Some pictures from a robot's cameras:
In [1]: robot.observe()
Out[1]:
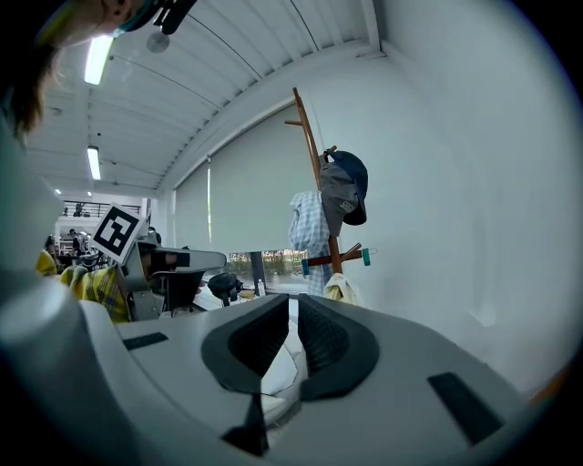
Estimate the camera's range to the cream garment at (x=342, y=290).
Roughly 34.4 centimeters from the viewpoint.

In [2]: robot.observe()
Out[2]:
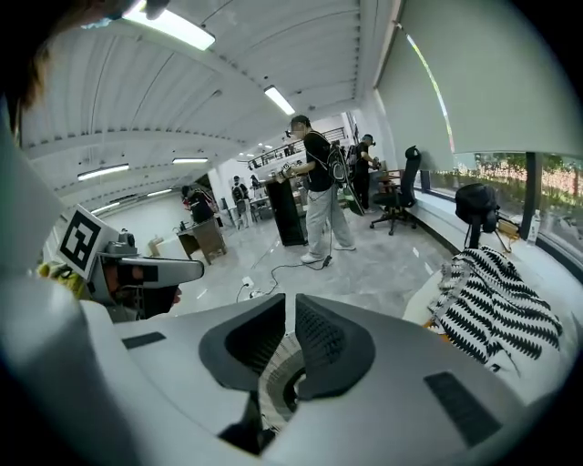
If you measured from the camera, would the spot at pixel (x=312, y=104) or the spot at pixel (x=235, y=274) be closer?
The spot at pixel (x=235, y=274), by the look of it.

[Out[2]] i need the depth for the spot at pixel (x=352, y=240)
It's 159.0 centimeters away.

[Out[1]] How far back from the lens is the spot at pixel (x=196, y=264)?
The camera is 17.0 centimeters from the spot at pixel (x=196, y=264).

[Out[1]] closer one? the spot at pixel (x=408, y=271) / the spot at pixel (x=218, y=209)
The spot at pixel (x=408, y=271), by the look of it.

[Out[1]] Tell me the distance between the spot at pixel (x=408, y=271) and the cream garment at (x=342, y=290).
approx 65.7 centimeters

